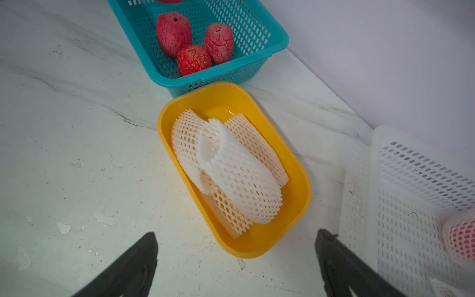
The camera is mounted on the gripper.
<question>What distance is the apples at (194,60) from the camera at? [millimetres] No need to be exact. Number only.</question>
<answer>306</answer>
<question>Quick one: lateral offset from the jaws to the apples at (194,60)? [millimetres] No need to be exact. Number only. Use signs: + is right.</question>
<answer>-77</answer>
